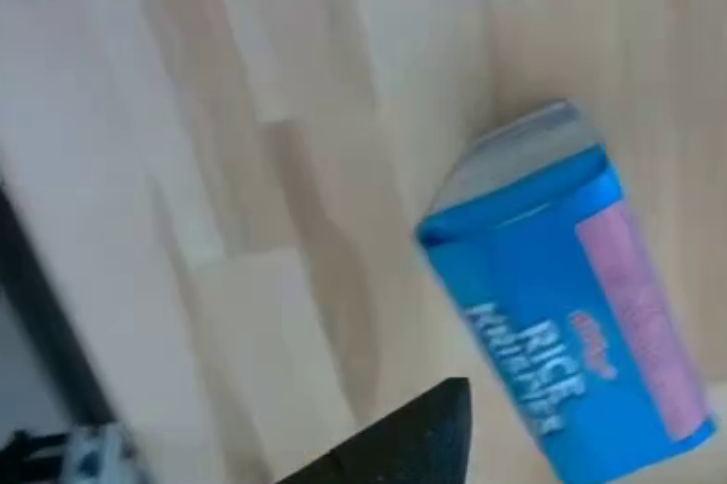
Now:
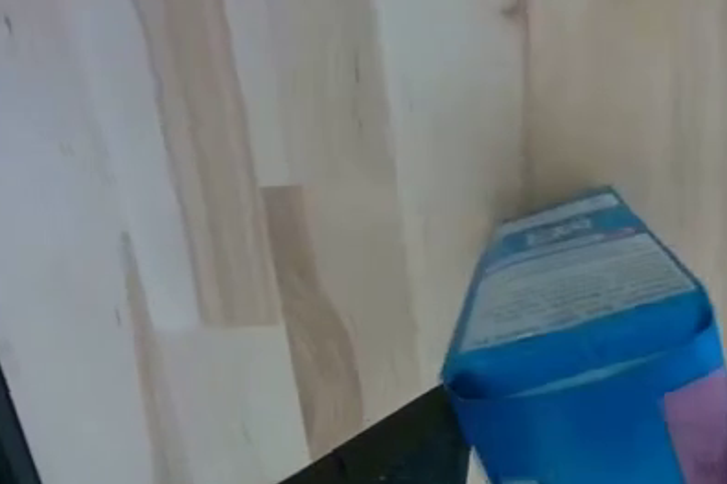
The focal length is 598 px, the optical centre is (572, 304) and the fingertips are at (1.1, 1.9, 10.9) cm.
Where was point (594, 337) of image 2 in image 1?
[523, 189]
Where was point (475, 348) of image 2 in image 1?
[437, 213]
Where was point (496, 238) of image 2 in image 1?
[466, 151]
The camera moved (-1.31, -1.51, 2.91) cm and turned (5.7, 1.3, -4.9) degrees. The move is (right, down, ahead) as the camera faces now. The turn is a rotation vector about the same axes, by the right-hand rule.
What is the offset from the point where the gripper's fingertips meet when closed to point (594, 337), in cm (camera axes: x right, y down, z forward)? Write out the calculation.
Match in image 1: (523, 189)
Lens distortion: small
Without the rotation = (523, 189) rotated by (-5.7, -1.3, 4.9) degrees = (517, 245)
Parallax in y = 245 − 337 = -92 px
Pixels from centre = 245 − 304 = -59 px
Depth = (focal length × move down − pixels from centre × move ahead) ÷ parallax = (598 × (-1.51) − (-59) × 2.91) ÷ (-92) = (-902.98 − (-171.69)) ÷ (-92) = -731.29 ÷ (-92) = 7.9 cm
Right of the camera = (x − centre x) × depth ÷ focal length = (594 − 572) × 7.9 ÷ 598 = 0.3 cm
Down from the camera = (y − centre y) × depth ÷ focal length = (337 − 304) × 7.9 ÷ 598 = 0.4 cm
Offset = (right, down, depth) − fingertips = (0.3, 0.4, 7.9) − (1.1, 1.9, 10.9) = (-0.8, -1.5, -3.0) cm
Between the fingers? no
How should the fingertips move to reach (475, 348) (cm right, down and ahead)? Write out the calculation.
Match in image 1: (437, 213)
Lens distortion: small
Without the rotation = (437, 213) rotated by (-5.7, -1.3, 4.9) degrees = (430, 261)
Parallax in y = 261 − 348 = -87 px
Pixels from centre = 261 − 304 = -43 px
Depth = (focal length × move down − pixels from centre × move ahead) ÷ parallax = (598 × (-1.51) − (-43) × 2.91) ÷ (-87) = (-902.98 − (-125.13)) ÷ (-87) = -777.85 ÷ (-87) = 8.9 cm
Right of the camera = (x − centre x) × depth ÷ focal length = (475 − 572) × 8.9 ÷ 598 = -1.4 cm
Down from the camera = (y − centre y) × depth ÷ focal length = (348 − 304) × 8.9 ÷ 598 = 0.7 cm
Offset = (right, down, depth) − fingertips = (-1.4, 0.7, 8.9) − (1.1, 1.9, 10.9) = (-2.5, -1.2, -2.0) cm
Between the fingers? maybe
